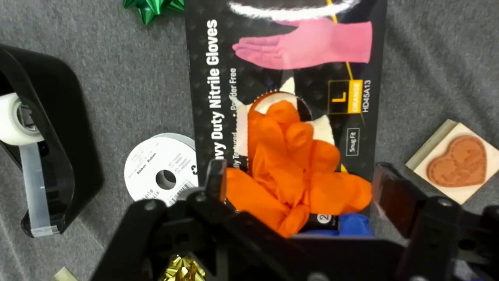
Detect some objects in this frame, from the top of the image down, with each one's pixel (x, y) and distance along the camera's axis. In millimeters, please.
- black tape dispenser: [44, 127], 237 mm
- wooden heart stamp: [464, 162], 223 mm
- orange nitrile glove: [292, 176], 188 mm

